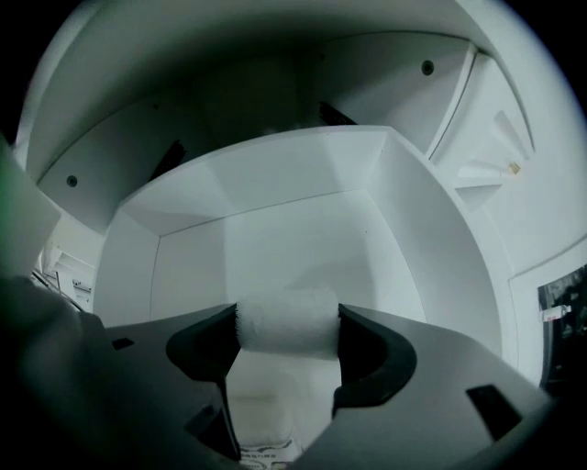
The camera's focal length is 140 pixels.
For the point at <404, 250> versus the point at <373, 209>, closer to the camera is the point at <404, 250>.
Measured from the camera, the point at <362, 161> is 4.7 inches away.
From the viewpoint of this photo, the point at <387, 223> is 5.0 inches away.
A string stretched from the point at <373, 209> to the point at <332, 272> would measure 3.2 inches.
